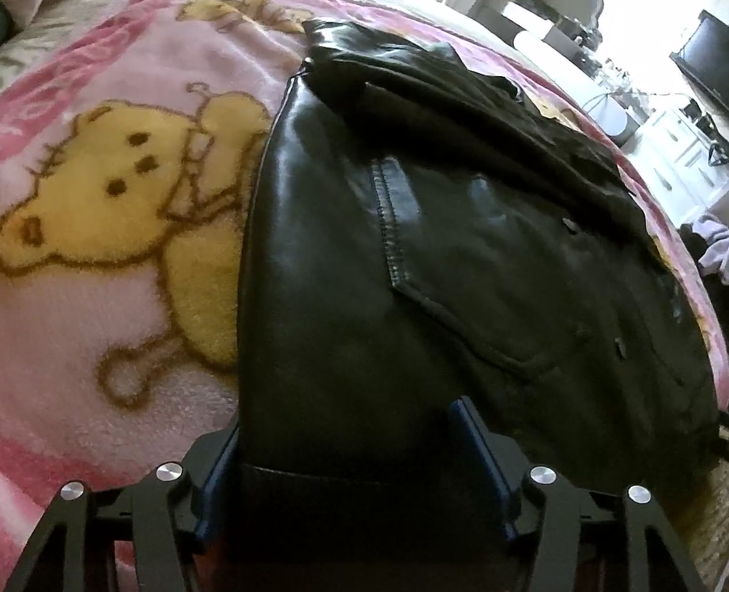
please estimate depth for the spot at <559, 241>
around 226 millimeters
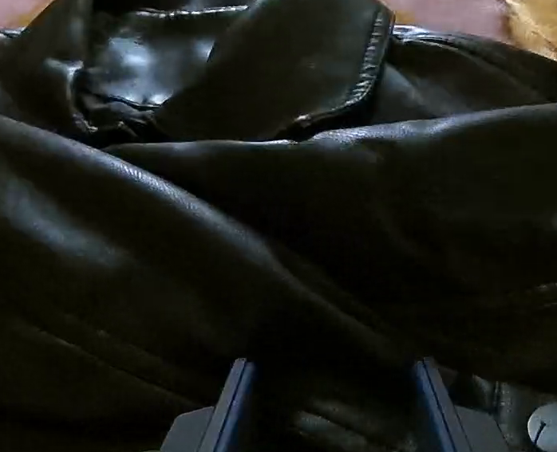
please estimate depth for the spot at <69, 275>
around 116 millimeters
